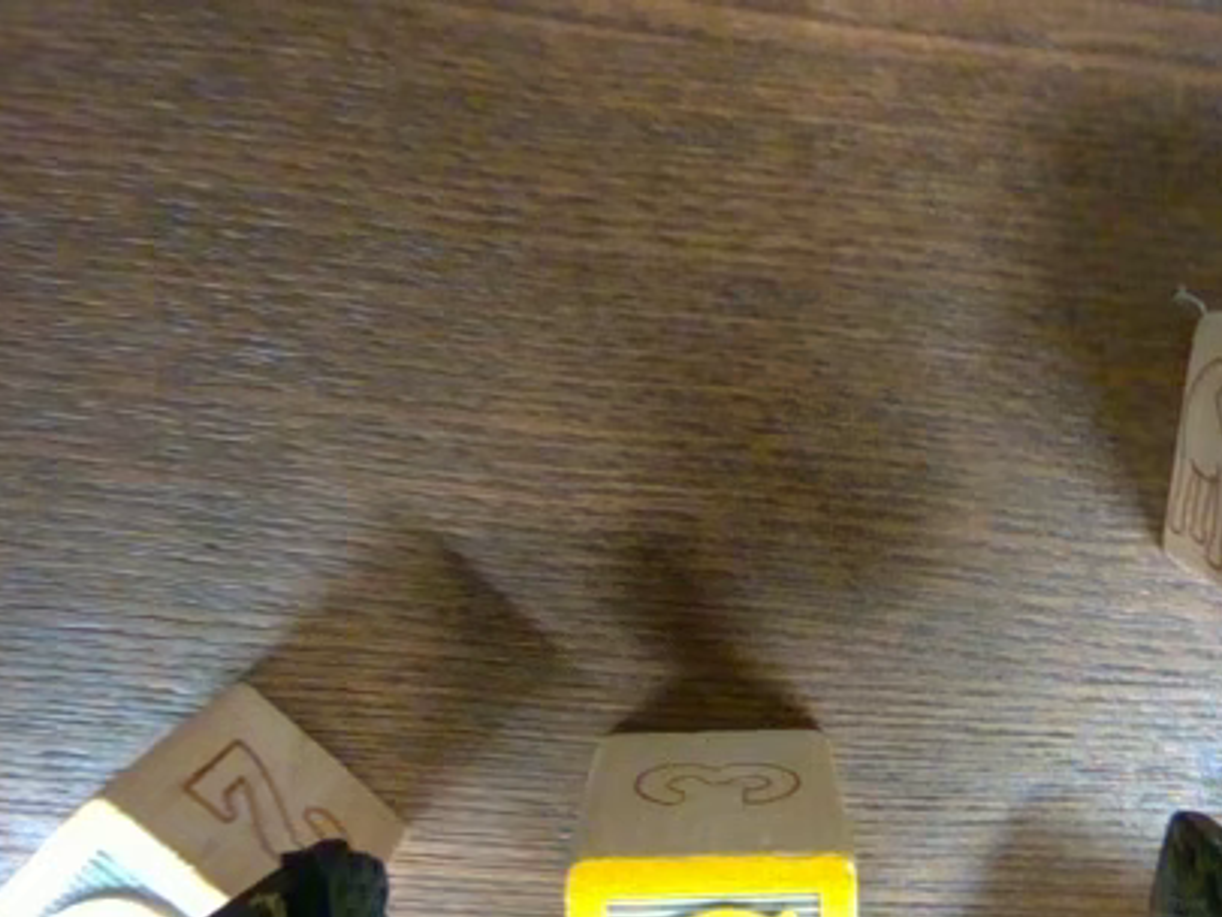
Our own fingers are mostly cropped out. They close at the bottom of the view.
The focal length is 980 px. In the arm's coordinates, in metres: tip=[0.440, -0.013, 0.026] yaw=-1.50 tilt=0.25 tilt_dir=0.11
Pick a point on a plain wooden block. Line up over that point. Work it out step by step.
Plain wooden block: pixel (233, 794)
Where the gripper would land: (724, 872)
Error right in the image ≈ -0.056 m
Error up in the image ≈ 0.002 m
Image right, in the arm's axes = (cos(yaw), sin(yaw)) = (cos(-1.50), sin(-1.50)) = (0.071, -0.997)
Image up, in the arm's axes = (-sin(yaw), cos(yaw)) = (0.997, 0.071)
Move = error right × image right + error up × image up = -0.056 × (0.071, -0.997) + 0.002 × (0.997, 0.071) = (-0.002, 0.056) m
New position = tip + move = (0.440, -0.013) + (-0.002, 0.056) = (0.438, 0.043) m
Length of the move = √((-0.002)² + 0.056²) = 0.056 m
Lined up already (within 0.02 m)? 0.056 ≥ 0.02, so no
